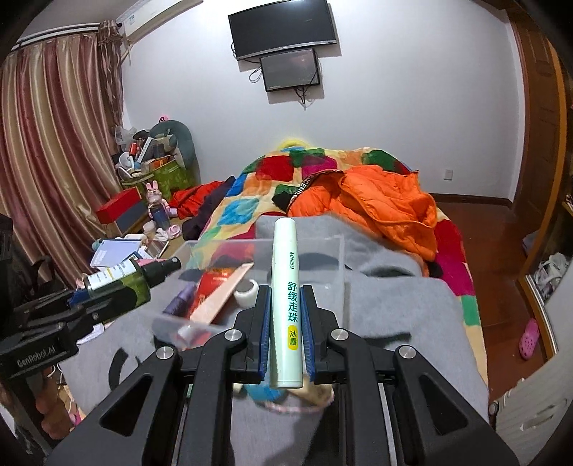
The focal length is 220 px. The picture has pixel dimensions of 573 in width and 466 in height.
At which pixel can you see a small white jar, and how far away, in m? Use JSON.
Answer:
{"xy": [247, 290], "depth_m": 0.294}

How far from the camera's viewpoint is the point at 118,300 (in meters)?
0.124

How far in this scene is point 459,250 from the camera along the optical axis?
19.60 inches

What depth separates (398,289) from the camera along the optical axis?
0.875 feet

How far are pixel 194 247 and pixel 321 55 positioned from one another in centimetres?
158.5

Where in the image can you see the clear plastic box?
[333, 244]

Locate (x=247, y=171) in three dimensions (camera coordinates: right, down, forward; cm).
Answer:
(-14.4, -27.4, 88.0)

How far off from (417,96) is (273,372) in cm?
183.5

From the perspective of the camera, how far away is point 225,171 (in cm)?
187.4

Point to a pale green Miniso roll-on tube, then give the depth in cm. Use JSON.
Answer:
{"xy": [285, 287], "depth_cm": 11.3}

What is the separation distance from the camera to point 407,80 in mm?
1103

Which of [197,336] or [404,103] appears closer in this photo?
[197,336]

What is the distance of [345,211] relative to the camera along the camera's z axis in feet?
1.568

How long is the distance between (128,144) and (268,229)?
6.680ft

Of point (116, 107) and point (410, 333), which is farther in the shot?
point (116, 107)

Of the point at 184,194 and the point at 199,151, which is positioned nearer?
the point at 184,194

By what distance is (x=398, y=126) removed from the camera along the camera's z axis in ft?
4.428

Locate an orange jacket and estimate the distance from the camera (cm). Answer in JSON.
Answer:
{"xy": [387, 208], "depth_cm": 43.2}

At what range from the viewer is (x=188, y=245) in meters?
0.352

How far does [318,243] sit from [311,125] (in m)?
1.502

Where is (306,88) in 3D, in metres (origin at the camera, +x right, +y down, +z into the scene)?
(0.178, -1.085, 1.332)
